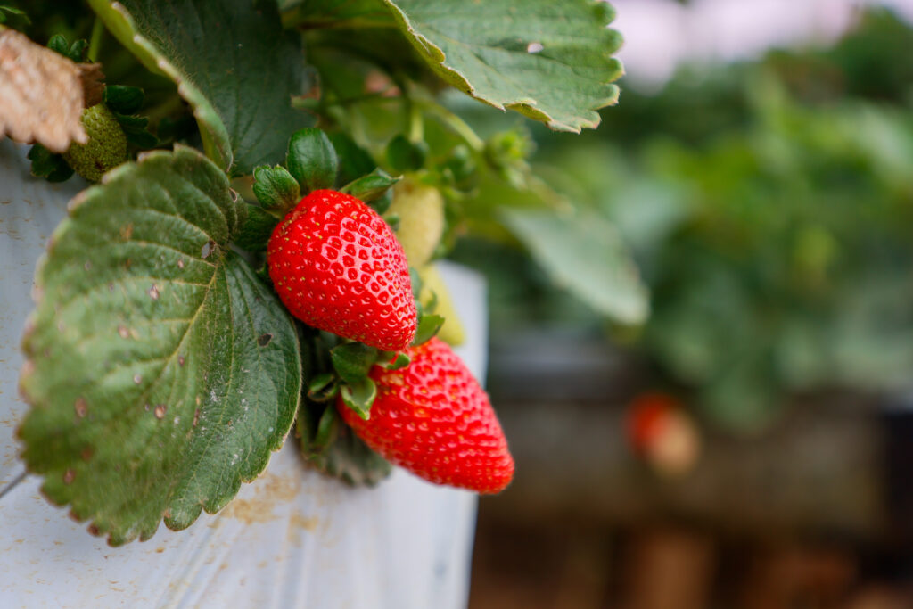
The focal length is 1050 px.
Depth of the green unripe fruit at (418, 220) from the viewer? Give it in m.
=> Roughly 0.269 m
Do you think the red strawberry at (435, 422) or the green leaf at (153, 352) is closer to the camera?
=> The green leaf
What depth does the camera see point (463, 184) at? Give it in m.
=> Roughly 0.288 m
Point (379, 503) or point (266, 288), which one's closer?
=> Point (266, 288)
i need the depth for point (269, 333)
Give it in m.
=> Roughly 0.228 m
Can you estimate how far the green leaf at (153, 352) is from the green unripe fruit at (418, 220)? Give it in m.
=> Roughly 0.088 m
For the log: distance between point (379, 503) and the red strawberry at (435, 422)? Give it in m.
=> Roughly 0.040 m
